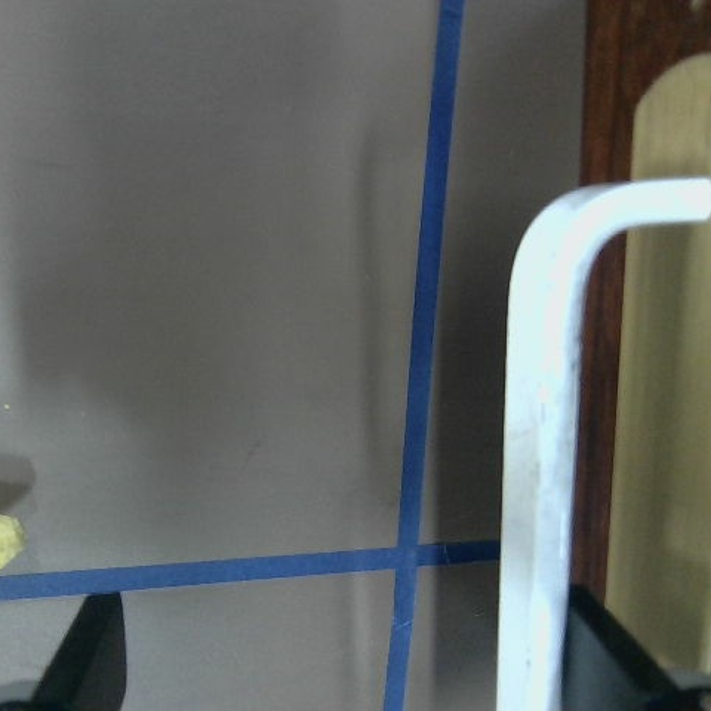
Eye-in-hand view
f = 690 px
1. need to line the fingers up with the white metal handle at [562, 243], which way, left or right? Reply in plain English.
To center on the white metal handle at [562, 243], the arm must translate right.
